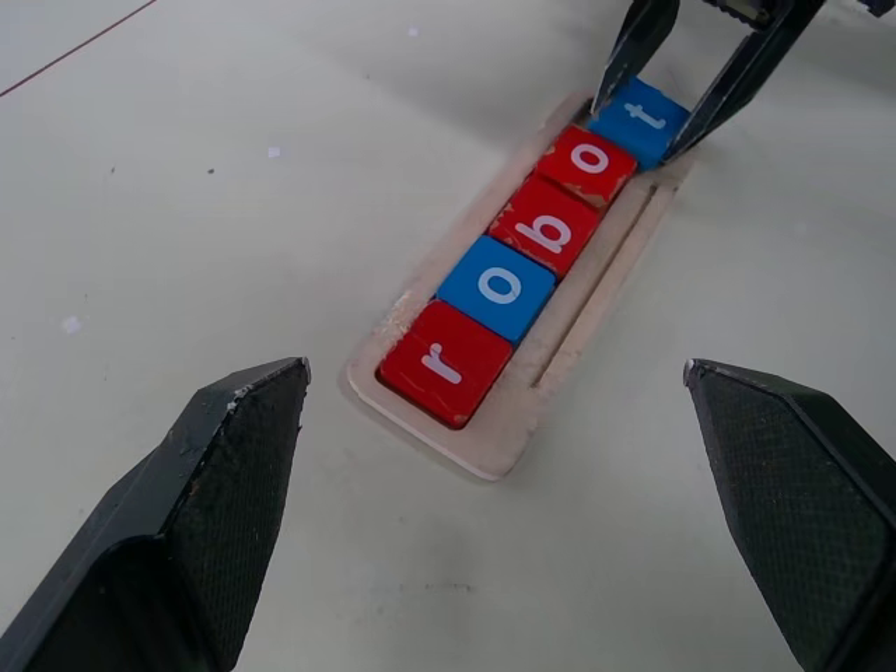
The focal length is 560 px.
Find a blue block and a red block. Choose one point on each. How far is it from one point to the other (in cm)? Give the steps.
Blue block: pixel (499, 287), depth ≈ 18.6 cm
Red block: pixel (445, 363), depth ≈ 17.1 cm
Gap in the image plane ≈ 3.0 cm
Depth gap = 18.6 - 17.1 = 1.5 cm
Straight-line distance = √(gap in the image plane² + depth gap²) = √(3.0² + 1.5²) = 3.4 cm
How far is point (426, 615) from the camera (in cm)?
14.8
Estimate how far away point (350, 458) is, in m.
0.165
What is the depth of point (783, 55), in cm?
19.6
